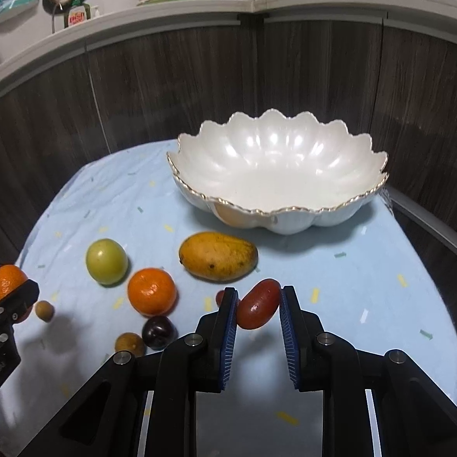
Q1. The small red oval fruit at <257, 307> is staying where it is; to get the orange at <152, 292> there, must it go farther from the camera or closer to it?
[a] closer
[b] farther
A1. a

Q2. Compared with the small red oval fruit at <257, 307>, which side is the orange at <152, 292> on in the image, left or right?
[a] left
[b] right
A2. a

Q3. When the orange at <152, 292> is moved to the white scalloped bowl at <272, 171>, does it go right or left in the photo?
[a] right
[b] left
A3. a

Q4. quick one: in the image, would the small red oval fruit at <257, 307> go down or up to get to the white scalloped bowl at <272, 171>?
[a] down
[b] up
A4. b

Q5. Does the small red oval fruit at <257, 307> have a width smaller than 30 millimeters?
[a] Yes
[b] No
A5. a

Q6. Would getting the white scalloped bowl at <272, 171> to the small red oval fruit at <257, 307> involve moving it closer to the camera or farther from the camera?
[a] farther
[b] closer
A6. b

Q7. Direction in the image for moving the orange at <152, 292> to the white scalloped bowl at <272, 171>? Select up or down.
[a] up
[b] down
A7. a

